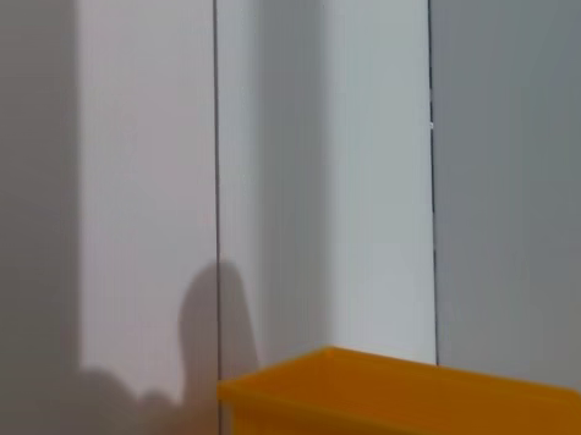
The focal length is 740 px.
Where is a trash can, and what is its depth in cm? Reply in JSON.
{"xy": [414, 401], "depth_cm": 52.3}
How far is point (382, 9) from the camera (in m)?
0.789
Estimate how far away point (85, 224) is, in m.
0.461
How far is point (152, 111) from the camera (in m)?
0.507
